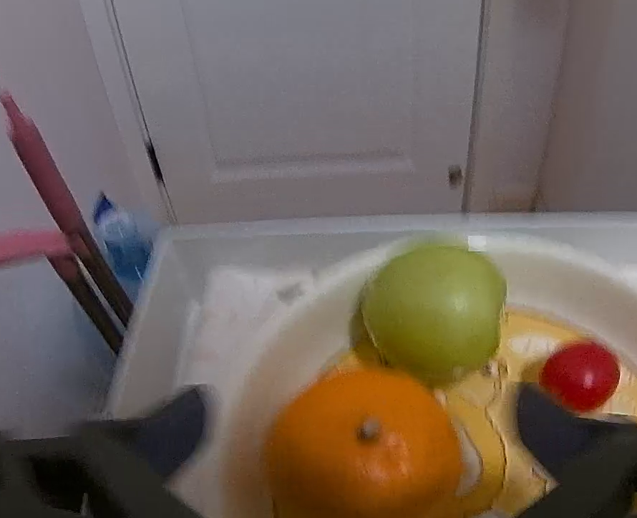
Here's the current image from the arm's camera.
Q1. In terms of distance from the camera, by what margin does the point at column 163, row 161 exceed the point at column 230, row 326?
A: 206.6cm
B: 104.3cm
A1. B

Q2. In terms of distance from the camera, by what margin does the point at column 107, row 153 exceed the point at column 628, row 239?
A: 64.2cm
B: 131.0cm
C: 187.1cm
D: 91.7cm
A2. D

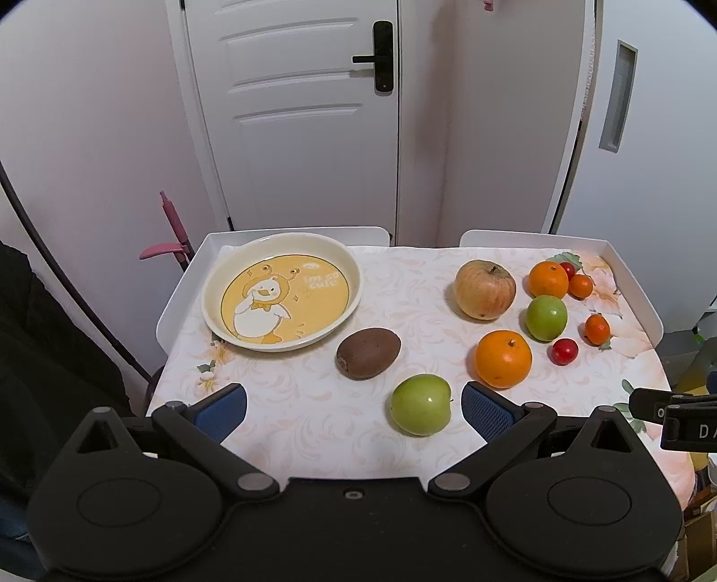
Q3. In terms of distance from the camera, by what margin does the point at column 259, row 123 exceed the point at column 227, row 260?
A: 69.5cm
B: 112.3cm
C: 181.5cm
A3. A

